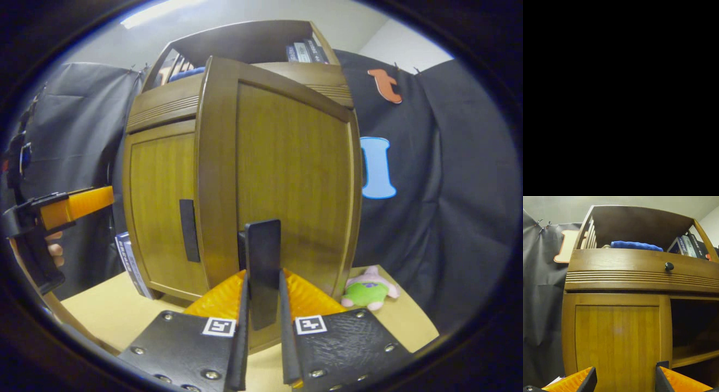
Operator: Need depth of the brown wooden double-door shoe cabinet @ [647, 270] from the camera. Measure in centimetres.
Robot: 32.8
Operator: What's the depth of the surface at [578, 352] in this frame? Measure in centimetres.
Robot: 24.6
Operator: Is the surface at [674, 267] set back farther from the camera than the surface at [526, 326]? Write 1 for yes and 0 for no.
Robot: 0
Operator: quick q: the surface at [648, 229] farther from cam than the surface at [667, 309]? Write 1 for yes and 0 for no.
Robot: 1
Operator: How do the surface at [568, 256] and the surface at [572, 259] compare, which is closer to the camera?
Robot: surface at [572, 259]
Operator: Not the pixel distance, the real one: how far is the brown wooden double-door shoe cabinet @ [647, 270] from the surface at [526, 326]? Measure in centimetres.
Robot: 62.6
